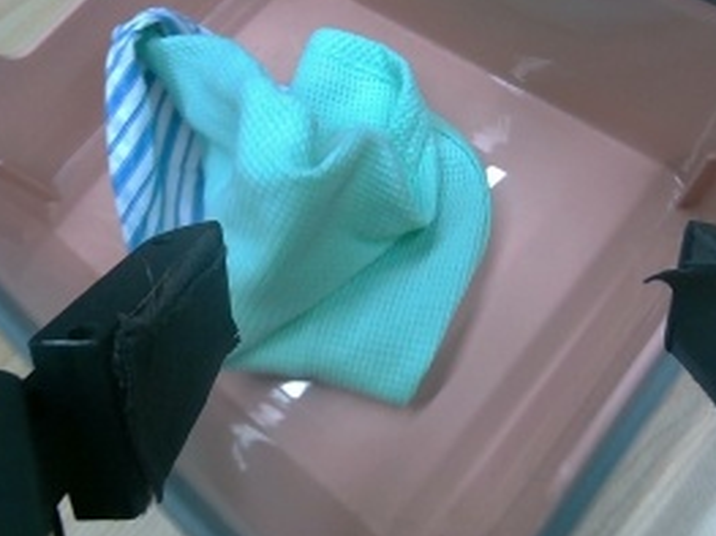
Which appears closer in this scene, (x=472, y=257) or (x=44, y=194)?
(x=472, y=257)

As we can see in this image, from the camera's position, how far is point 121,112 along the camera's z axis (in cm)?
21.5

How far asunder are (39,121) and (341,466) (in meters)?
0.200

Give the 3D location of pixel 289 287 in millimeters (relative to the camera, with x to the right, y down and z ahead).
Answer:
(-22, 6, 202)

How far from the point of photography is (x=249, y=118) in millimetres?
194

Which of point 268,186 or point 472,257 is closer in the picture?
point 268,186

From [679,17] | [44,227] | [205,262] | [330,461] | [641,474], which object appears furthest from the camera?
[44,227]

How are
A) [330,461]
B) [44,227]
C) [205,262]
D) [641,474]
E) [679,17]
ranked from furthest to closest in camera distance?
[44,227]
[330,461]
[641,474]
[679,17]
[205,262]

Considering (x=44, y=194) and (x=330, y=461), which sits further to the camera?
(x=44, y=194)

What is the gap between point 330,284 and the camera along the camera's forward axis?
21.1cm

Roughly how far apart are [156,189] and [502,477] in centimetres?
16.0

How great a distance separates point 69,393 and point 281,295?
13.0 centimetres

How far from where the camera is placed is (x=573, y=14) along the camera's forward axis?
0.195m

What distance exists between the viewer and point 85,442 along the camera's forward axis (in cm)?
7.5

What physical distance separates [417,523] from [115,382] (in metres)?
0.157

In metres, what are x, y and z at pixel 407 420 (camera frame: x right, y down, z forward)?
(0.018, 0.055, 0.213)

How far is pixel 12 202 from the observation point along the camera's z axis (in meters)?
0.272

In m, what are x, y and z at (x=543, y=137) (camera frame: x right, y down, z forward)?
(0.076, -0.054, 0.237)

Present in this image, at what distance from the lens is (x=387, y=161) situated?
0.638 ft

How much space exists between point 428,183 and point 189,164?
0.093 metres

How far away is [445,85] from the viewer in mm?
257

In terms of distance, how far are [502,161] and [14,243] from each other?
19.8 centimetres

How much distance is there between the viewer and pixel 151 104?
22.1 cm
